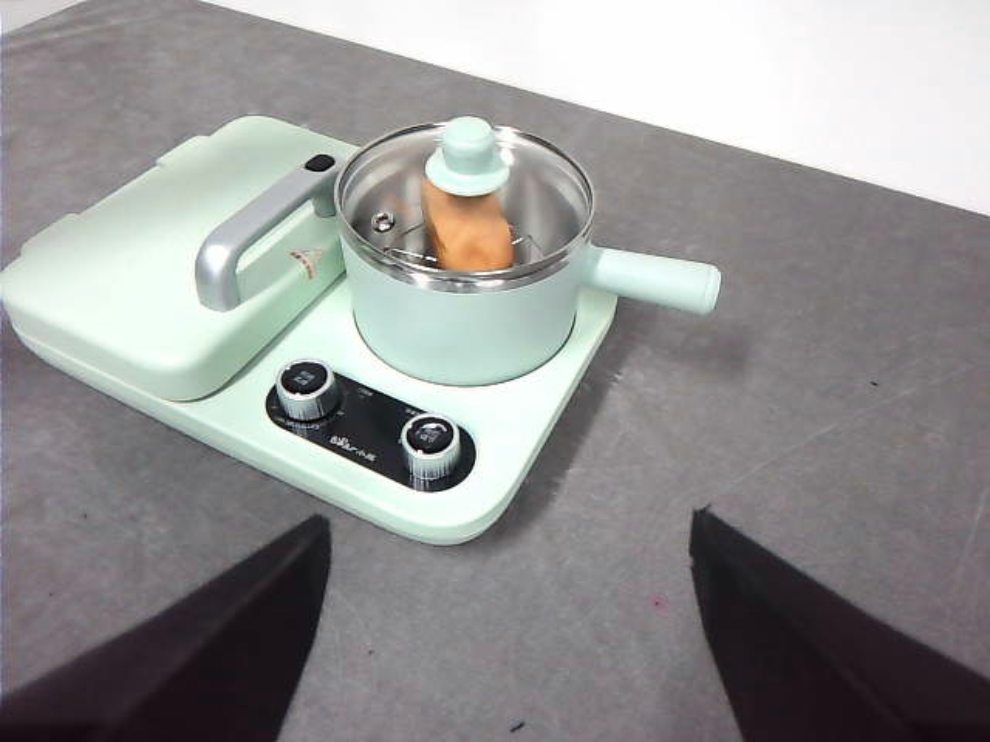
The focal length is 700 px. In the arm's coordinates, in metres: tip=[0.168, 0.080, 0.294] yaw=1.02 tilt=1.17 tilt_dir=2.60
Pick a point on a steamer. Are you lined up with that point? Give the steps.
Steamer: pixel (466, 331)
Spot straight below the gripper: below the image
Offset right in the image ~ -0.025 m
Offset up in the image ~ 0.234 m
Image right, in the arm's axes = (cos(yaw), sin(yaw)) = (cos(1.02), sin(1.02)) = (0.523, 0.852)
Image up, in the arm's axes = (-sin(yaw), cos(yaw)) = (-0.852, 0.523)
Move = offset right * image right + offset up * image up = -0.025 * (0.523, 0.852) + 0.234 * (-0.852, 0.523) = (-0.212, 0.101) m
New position = tip + move = (0.168, 0.080) + (-0.212, 0.101) = (-0.044, 0.181) m
Length of the move = sqrt((-0.212)**2 + 0.101**2) = 0.235 m
Lined up (within 0.02 m)? 0.235 >= 0.02, so no
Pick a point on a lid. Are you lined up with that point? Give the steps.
Lid: pixel (467, 155)
Spot straight below the gripper: below the image
Offset right in the image ~ -0.024 m
Offset up in the image ~ 0.295 m
Image right, in the arm's axes = (cos(yaw), sin(yaw)) = (cos(1.02), sin(1.02)) = (0.523, 0.852)
Image up, in the arm's axes = (-sin(yaw), cos(yaw)) = (-0.852, 0.523)
Move = offset right * image right + offset up * image up = -0.024 * (0.523, 0.852) + 0.295 * (-0.852, 0.523) = (-0.264, 0.134) m
New position = tip + move = (0.168, 0.080) + (-0.264, 0.134) = (-0.096, 0.214) m
Length of the move = sqrt((-0.264)**2 + 0.134**2) = 0.296 m
Lined up (within 0.02 m)? 0.296 >= 0.02, so no
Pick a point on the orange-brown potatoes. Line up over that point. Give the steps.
Orange-brown potatoes: pixel (472, 232)
Spot straight below the gripper: below the image
Offset right in the image ~ -0.023 m
Offset up in the image ~ 0.290 m
Image right, in the arm's axes = (cos(yaw), sin(yaw)) = (cos(1.02), sin(1.02)) = (0.523, 0.852)
Image up, in the arm's axes = (-sin(yaw), cos(yaw)) = (-0.852, 0.523)
Move = offset right * image right + offset up * image up = -0.023 * (0.523, 0.852) + 0.290 * (-0.852, 0.523) = (-0.259, 0.132) m
New position = tip + move = (0.168, 0.080) + (-0.259, 0.132) = (-0.091, 0.212) m
Length of the move = sqrt((-0.259)**2 + 0.132**2) = 0.291 m
Lined up to begin with (within 0.02 m)? 0.291 >= 0.02, so no
